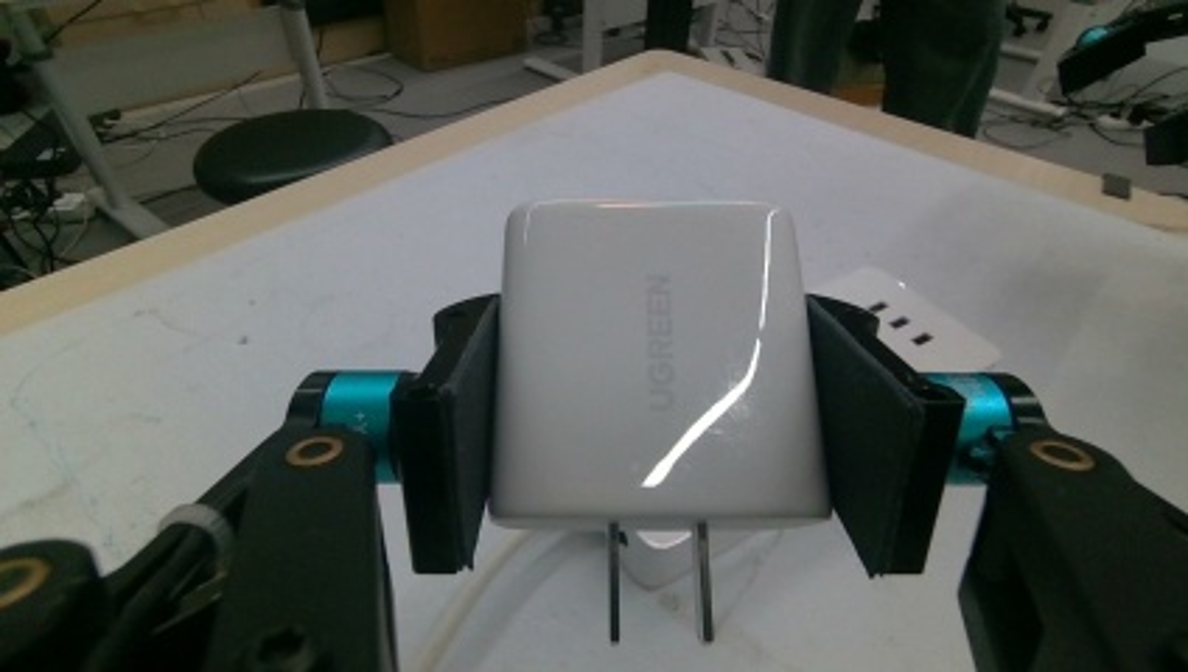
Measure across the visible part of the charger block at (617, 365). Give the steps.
True span ≈ 4.8 cm
Edge pixels: (500, 365), (811, 365)
Span in the image = 811 - 500 = 311 px
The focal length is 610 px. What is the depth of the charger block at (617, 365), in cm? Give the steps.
Distance from the camera = focal length * true span / span in the image = 610 * 4.8 / 311 = 9.4 cm
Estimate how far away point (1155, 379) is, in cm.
33.3
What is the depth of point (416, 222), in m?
0.417
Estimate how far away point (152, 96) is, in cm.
148.8
